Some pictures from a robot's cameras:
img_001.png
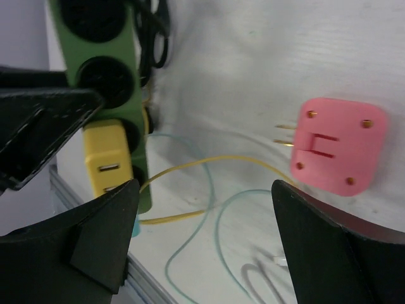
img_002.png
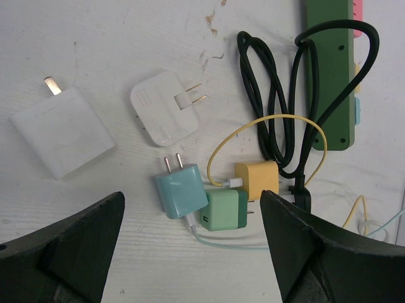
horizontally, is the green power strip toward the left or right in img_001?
left
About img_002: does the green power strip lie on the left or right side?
right
